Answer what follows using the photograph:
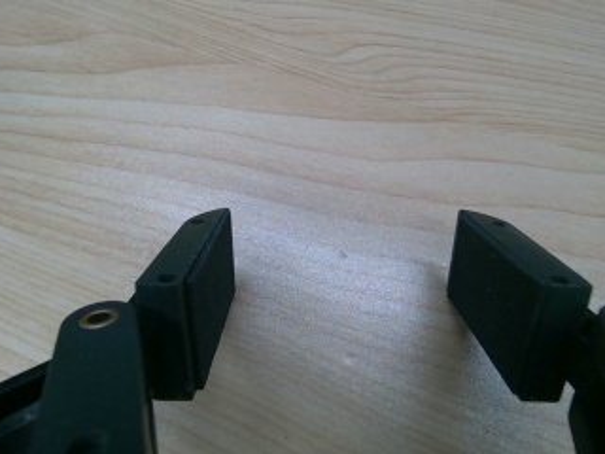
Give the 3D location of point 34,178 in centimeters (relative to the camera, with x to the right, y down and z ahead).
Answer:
(-8.0, -1.4, 12.4)

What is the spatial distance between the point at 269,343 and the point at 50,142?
96mm

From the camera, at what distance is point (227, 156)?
0.417ft

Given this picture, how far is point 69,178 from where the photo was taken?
0.406 ft

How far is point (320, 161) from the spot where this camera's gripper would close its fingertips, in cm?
3.0

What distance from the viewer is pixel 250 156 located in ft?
0.42

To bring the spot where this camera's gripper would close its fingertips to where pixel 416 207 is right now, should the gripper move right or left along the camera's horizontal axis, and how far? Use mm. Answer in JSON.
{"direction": "right", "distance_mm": 22}

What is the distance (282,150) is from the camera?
0.13 m

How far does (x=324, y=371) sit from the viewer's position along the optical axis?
0.10 metres

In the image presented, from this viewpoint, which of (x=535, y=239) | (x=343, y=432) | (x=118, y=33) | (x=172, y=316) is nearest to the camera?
(x=172, y=316)

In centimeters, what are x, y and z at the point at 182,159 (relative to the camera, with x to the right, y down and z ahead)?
(-3.7, -2.1, 12.7)

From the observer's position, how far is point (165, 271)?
0.220ft

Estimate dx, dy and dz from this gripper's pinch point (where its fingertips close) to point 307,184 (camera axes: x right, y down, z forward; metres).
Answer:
(-0.009, -0.019, 0.010)

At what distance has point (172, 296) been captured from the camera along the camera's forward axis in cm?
6.4

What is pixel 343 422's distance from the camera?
0.296 feet

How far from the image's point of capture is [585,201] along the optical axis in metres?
0.12

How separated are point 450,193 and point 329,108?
0.159ft

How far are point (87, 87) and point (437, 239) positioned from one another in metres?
0.13

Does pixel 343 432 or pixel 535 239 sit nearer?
pixel 343 432

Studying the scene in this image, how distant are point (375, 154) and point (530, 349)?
0.08m

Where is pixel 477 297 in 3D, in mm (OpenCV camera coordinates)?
(35, 14, 81)

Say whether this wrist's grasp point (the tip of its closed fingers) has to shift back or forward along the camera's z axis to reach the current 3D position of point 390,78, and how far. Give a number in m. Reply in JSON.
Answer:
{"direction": "forward", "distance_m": 0.032}

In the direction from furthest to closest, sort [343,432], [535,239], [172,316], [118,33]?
[118,33] → [535,239] → [343,432] → [172,316]

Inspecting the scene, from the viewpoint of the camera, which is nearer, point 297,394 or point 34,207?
point 297,394

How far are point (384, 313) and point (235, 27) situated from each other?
0.401 feet

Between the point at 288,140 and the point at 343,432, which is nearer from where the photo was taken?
the point at 343,432

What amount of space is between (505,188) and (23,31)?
0.601 feet
